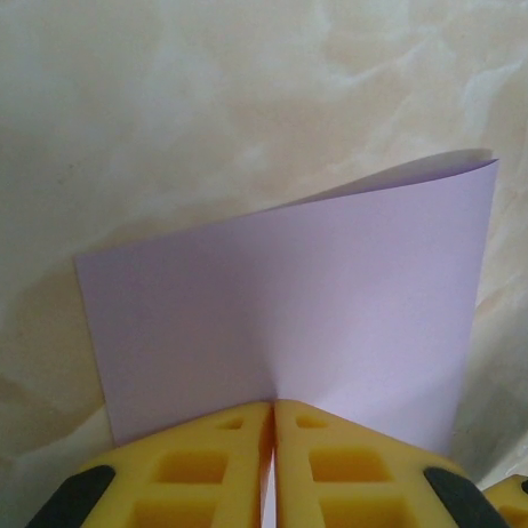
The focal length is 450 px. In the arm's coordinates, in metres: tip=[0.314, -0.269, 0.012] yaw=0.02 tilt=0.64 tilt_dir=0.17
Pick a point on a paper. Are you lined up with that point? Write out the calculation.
Paper: pixel (333, 304)
Where the gripper would land if lowered straight down: (267, 421)
Error right in the picture ≈ 0.015 m
Error up in the picture ≈ 0.024 m
Picture right, in the arm's axes = (cos(yaw), sin(yaw)) = (cos(0.02), sin(0.02)) = (1.000, 0.020)
Picture up, in the arm's axes = (-sin(yaw), cos(yaw)) = (-0.020, 1.000)
Move = error right × picture right + error up × picture up = 0.015 × (1.000, 0.020) + 0.024 × (-0.020, 1.000) = (0.015, 0.024) m
Target = tip + move = (0.314, -0.269) + (0.015, 0.024) = (0.329, -0.245) m
Length of the move = √(0.015² + 0.024²) = 0.028 m
Lined up (within 0.02 m)? 0.028 ≥ 0.02, so no
